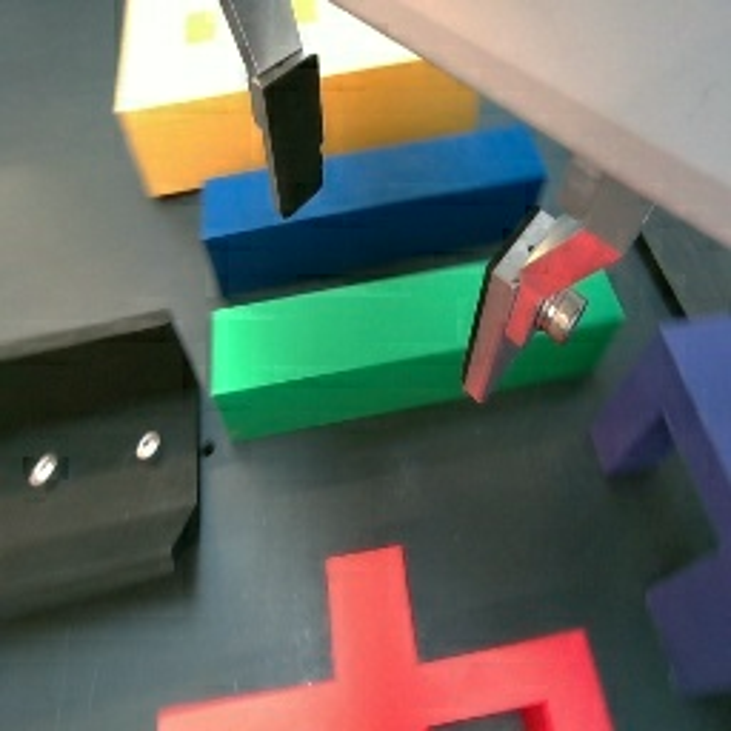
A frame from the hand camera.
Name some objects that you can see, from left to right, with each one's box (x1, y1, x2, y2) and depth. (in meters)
yellow block: [114, 0, 477, 197]; 0.265 m
red plastic block: [157, 548, 611, 731]; 0.158 m
blue rectangular block: [203, 126, 545, 297]; 0.253 m
green rectangular block: [211, 263, 625, 440]; 0.208 m
purple block: [591, 317, 731, 694]; 0.169 m

